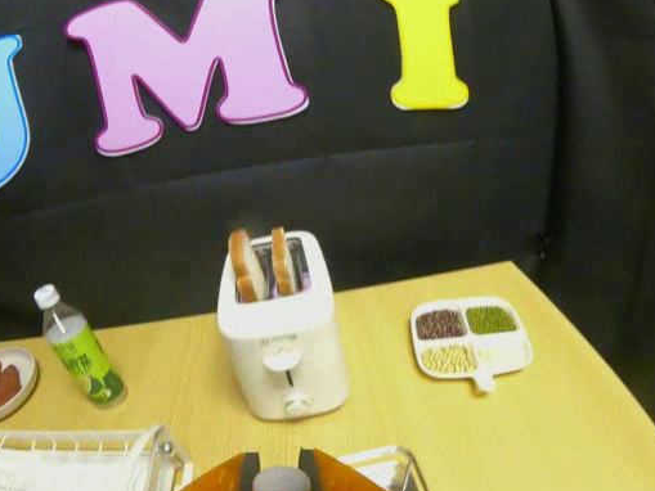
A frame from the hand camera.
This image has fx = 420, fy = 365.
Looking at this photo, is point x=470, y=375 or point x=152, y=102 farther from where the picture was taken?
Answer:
point x=152, y=102
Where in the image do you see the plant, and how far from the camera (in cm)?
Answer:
not found
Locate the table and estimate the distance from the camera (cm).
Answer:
x=581, y=478, 30.4cm
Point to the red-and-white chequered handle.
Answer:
not visible
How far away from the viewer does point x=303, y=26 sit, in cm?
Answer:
59.8cm
